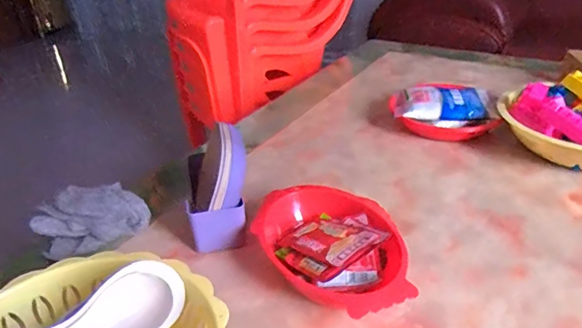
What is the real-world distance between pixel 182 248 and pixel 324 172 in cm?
25.4

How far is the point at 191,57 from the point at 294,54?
410 millimetres

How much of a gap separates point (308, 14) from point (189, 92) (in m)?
0.553

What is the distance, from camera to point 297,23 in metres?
1.339

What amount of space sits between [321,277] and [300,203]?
12.2 centimetres

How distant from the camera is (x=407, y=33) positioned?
5.857 feet

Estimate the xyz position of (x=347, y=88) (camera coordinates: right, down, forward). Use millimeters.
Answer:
(122, -165, 1011)

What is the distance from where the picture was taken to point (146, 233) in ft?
1.960

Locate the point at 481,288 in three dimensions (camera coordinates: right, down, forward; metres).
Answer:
(0.203, 0.132, 0.494)

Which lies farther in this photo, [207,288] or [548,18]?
[548,18]

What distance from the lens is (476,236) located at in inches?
22.36

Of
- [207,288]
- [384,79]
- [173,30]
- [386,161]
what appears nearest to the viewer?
[207,288]

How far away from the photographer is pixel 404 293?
43.5cm

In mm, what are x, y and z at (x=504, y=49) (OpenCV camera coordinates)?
(716, -382, 1553)

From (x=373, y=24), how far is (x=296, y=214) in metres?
1.439

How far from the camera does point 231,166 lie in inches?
20.81

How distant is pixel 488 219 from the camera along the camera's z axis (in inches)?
23.58

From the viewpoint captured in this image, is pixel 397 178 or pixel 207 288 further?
pixel 397 178

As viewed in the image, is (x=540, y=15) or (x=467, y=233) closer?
(x=467, y=233)

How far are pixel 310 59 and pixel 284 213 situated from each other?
915 mm

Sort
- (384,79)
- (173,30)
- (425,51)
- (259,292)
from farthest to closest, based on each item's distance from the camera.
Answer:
(173,30) → (425,51) → (384,79) → (259,292)

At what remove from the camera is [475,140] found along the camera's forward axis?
76.2 centimetres

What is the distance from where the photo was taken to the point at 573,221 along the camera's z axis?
1.904ft
